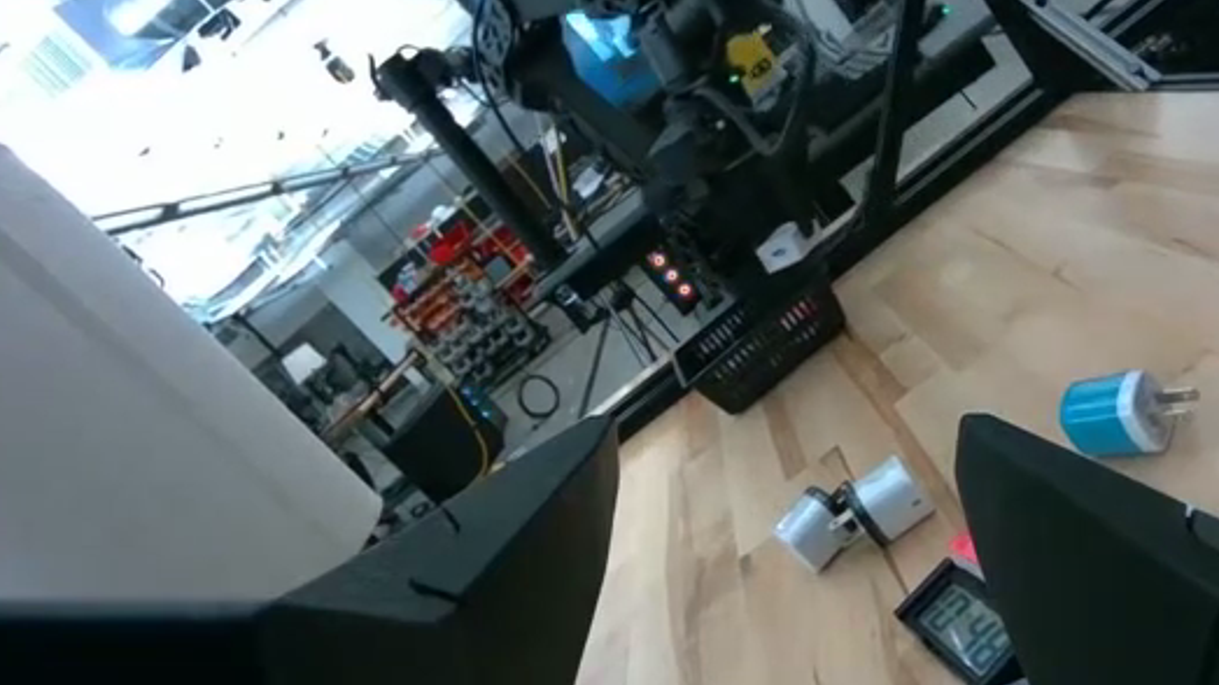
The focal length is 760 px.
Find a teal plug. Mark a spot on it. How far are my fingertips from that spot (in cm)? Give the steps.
Where the fingertips would meet: pixel (792, 442), depth ≈ 11.0 cm
Teal plug: pixel (1122, 413), depth ≈ 30.7 cm
Forward = object depth − fingertip depth = 30.7 − 11.0 = 19.7 cm
Right of the fingertips ≈ 15.4 cm
Down from the fingertips ≈ 2.3 cm
Total distance = √(forward² + right² + down²) = √(19.7² + 15.4² + 2.3²) = 25.1 cm
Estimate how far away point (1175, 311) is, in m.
0.38
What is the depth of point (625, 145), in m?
0.70
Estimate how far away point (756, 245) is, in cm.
64.0
